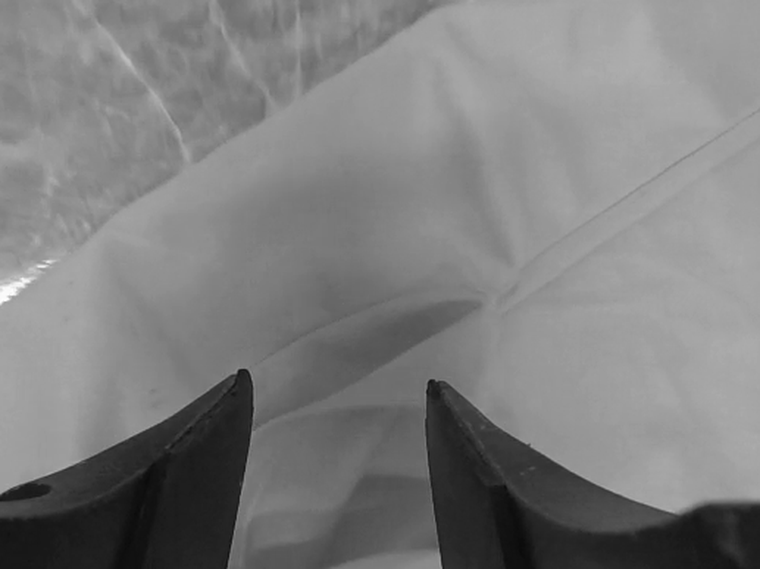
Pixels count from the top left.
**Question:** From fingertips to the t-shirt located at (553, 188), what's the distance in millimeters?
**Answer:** 133mm

